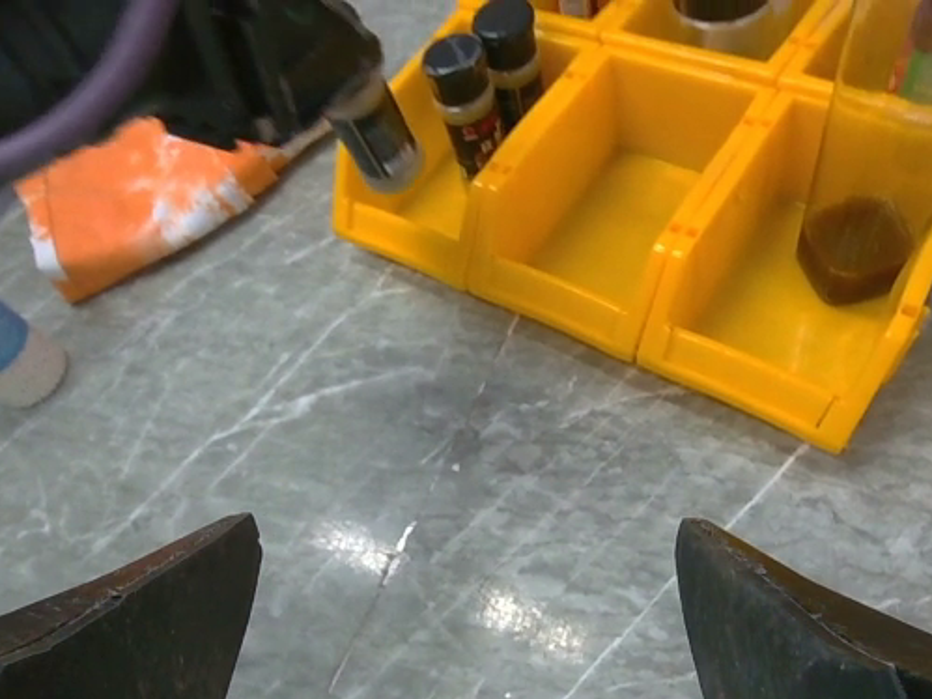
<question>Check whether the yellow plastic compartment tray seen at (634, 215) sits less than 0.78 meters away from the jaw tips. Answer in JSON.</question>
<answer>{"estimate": true}</answer>
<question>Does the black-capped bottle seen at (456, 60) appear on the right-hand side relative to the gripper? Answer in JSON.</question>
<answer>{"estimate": false}</answer>
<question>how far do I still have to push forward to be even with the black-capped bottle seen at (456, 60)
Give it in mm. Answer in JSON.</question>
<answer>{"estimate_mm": 387}</answer>
